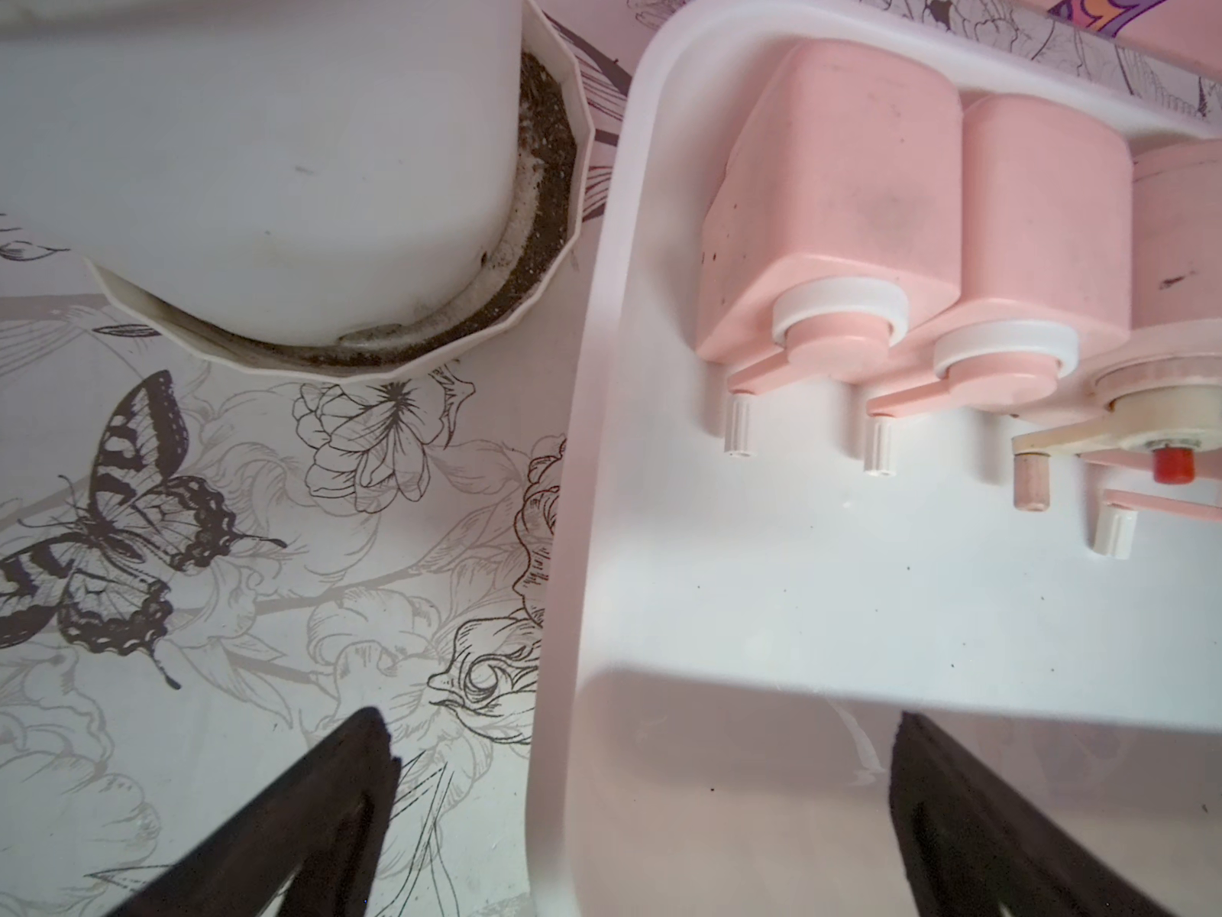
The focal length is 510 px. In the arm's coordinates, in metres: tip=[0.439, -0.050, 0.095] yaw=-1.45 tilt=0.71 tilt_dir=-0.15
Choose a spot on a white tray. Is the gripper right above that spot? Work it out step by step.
White tray: pixel (782, 597)
Going straight down, the gripper lands at: (592, 663)
Gap right in the image ~ 0.068 m
Gap up in the image ~ 0.019 m
Image right, in the arm's axes = (cos(yaw), sin(yaw)) = (cos(-1.45), sin(-1.45)) = (0.121, -0.993)
Image up, in the arm's axes = (-sin(yaw), cos(yaw)) = (0.993, 0.121)
Move = gap right * image right + gap up * image up = 0.068 * (0.121, -0.993) + 0.019 * (0.993, 0.121) = (0.027, -0.065) m
Goal = tip + move = (0.439, -0.050) + (0.027, -0.065) = (0.466, -0.115) m
Distance to move = sqrt(0.027**2 + (-0.065)**2) = 0.070 m
Lined up (within 0.02 m)? 0.070 >= 0.02, so no
